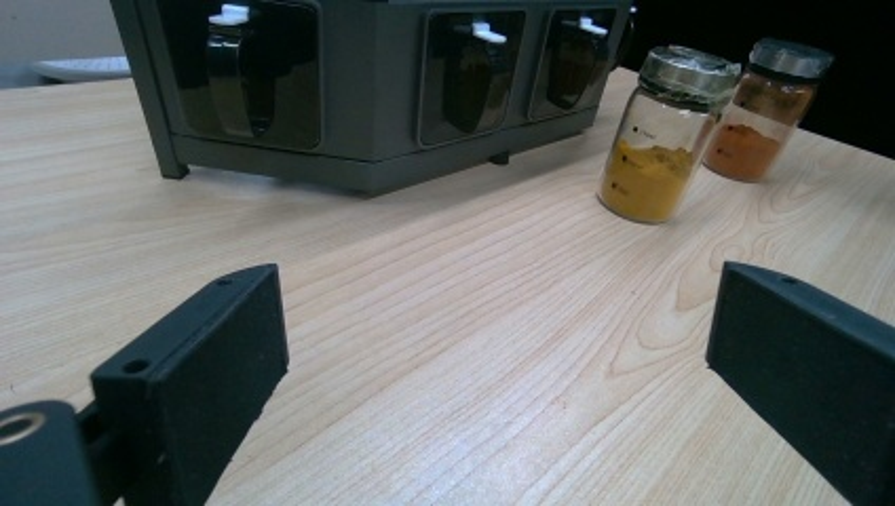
(1) Distance of the silver-lidded jar at column 665, row 131 from the lens?
Solution: 29.0 cm
(2) Does the silver-lidded jar at column 665, row 131 stretch wider than 2 cm?
Solution: yes
(3) Can u tell how long the silver-lidded jar at column 665, row 131 is
Solution: 11.1 cm
(4) How far is the black-lidded jar at column 765, row 112 from where the picture was taken?
Solution: 36.6 cm
(5) Distance, the black-lidded jar at column 765, row 112 to the silver-lidded jar at column 665, row 131?
Solution: 14.4 cm
